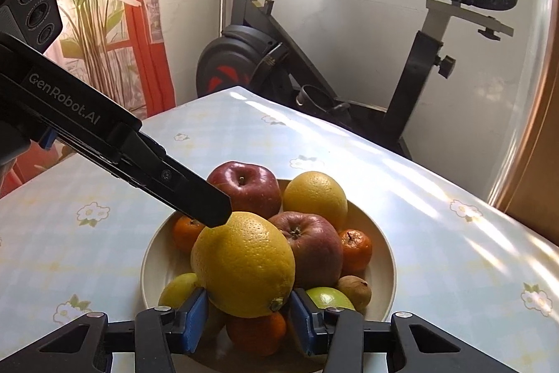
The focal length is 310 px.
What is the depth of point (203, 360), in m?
0.190
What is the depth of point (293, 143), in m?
0.411
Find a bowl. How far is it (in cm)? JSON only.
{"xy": [216, 360], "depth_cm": 19.2}
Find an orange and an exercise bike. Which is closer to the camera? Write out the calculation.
Orange: pixel (258, 336), depth ≈ 18.1 cm
Exercise bike: pixel (253, 54), depth ≈ 86.9 cm
Comparison: 18.1 < 86.9
Answer: orange
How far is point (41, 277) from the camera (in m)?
0.260
